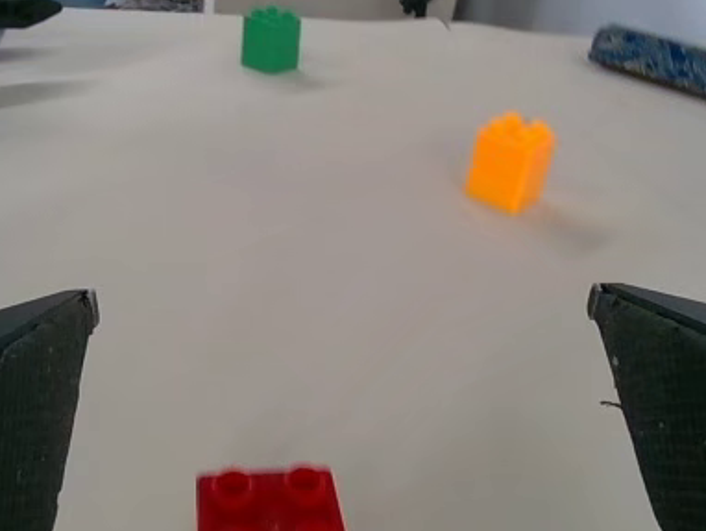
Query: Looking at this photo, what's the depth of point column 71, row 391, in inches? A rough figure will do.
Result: 4 inches
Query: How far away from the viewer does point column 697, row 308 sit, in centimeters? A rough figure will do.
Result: 9 centimeters
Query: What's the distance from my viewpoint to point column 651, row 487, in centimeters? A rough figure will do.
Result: 9 centimeters
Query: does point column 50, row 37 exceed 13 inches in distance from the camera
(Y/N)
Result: Y
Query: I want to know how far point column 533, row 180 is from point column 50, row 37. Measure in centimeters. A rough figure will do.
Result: 39 centimeters
